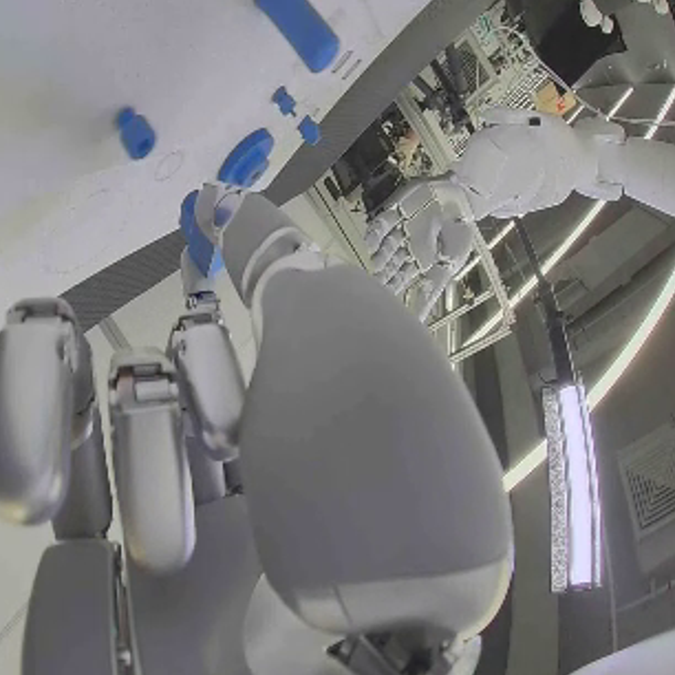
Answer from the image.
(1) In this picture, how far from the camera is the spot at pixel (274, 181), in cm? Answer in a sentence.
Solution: Seen from the camera, the spot at pixel (274, 181) lies at a depth of 43.3 cm.
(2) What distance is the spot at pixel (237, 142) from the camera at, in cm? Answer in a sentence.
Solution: From where the picture was taken, the spot at pixel (237, 142) is about 21.3 cm away.
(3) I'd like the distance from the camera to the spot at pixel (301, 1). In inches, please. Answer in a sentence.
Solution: The spot at pixel (301, 1) lies at roughly 3.3 in from the camera.
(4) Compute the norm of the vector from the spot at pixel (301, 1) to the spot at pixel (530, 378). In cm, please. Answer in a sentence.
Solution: A string stretched from the spot at pixel (301, 1) to the spot at pixel (530, 378) would measure 283.6 cm.
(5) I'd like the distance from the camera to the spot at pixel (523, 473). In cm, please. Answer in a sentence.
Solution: From where the picture was taken, the spot at pixel (523, 473) is about 147.0 cm away.
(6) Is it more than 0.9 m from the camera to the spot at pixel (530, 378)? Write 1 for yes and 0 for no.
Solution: 1
